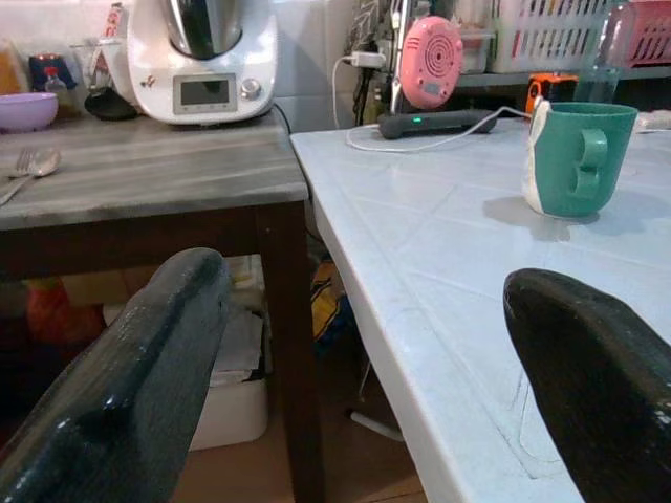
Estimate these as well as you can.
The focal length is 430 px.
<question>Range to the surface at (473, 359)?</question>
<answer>23.1 centimetres</answer>
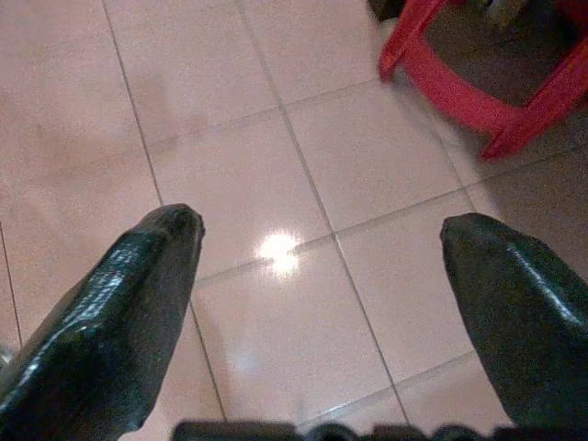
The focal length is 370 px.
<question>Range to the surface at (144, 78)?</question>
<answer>84.8 centimetres</answer>
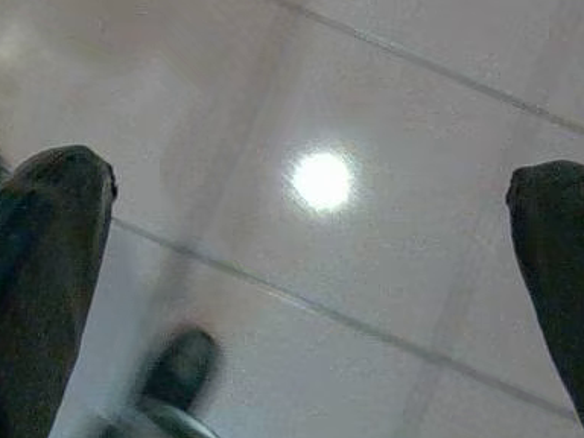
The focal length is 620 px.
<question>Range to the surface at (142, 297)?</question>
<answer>64.6 centimetres</answer>
